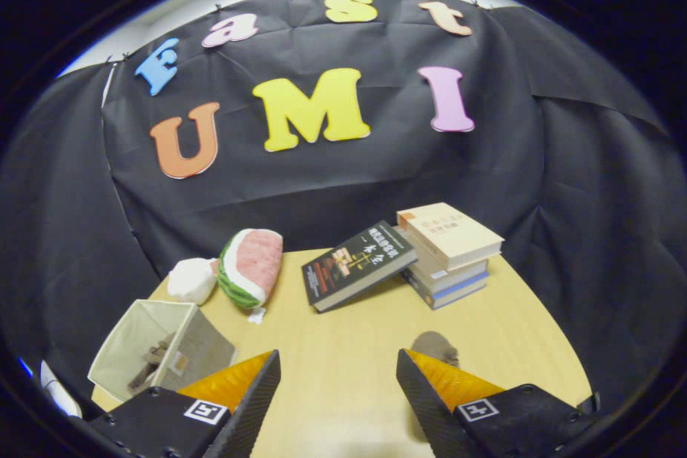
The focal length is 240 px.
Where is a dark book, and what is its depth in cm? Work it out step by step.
Location: (356, 263)
Edge pixels: (306, 293), (405, 238)
Size in the image = sqrt((405 - 306)^2 + (293 - 238)^2) = 113 px
Physical size: about 26.5 cm
Depth = focal length * physical size / size in the image = 240 * 26.5 / 113 = 56.3 cm
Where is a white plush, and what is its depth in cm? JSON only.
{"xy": [192, 279], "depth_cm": 54.1}
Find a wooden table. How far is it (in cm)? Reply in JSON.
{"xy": [339, 393], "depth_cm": 32.2}
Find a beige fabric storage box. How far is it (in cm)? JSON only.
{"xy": [159, 347], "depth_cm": 38.1}
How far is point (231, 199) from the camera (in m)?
0.784
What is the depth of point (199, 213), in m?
0.803
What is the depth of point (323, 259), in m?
0.605
